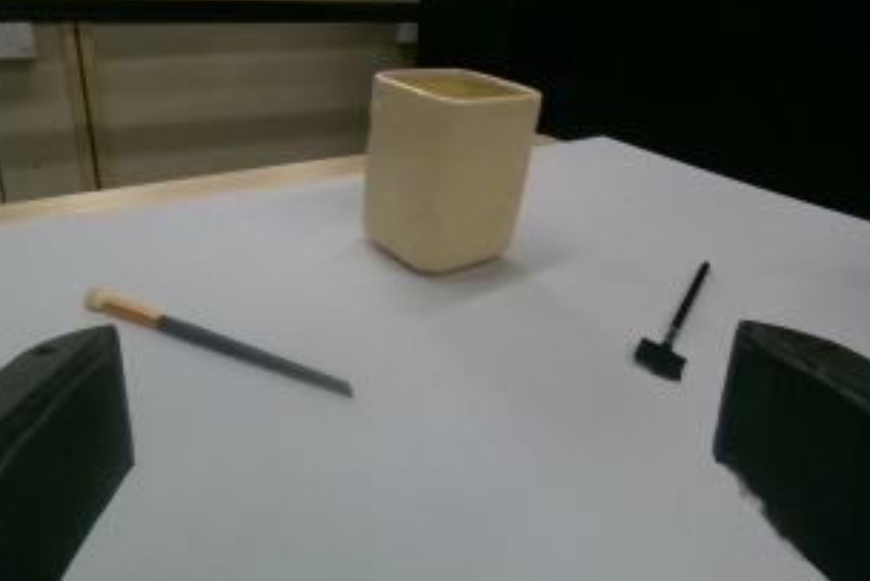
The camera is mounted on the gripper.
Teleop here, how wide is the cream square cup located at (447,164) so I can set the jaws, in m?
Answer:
Roughly 0.100 meters
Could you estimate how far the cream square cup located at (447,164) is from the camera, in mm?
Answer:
Roughly 350 millimeters
